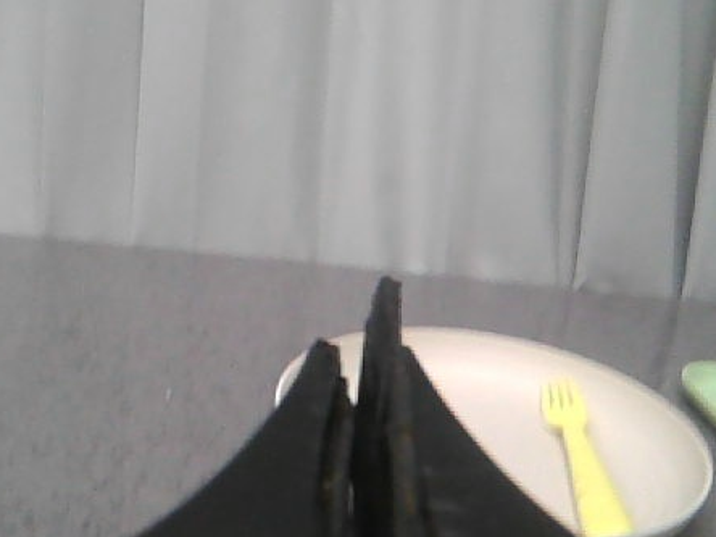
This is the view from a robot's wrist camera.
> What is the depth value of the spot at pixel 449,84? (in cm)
~74 cm
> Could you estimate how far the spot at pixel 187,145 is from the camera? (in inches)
~30 in
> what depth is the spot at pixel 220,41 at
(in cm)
~73 cm
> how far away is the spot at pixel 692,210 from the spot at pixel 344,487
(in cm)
~75 cm
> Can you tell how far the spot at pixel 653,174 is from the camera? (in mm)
~748 mm
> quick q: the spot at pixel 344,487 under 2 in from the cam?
no
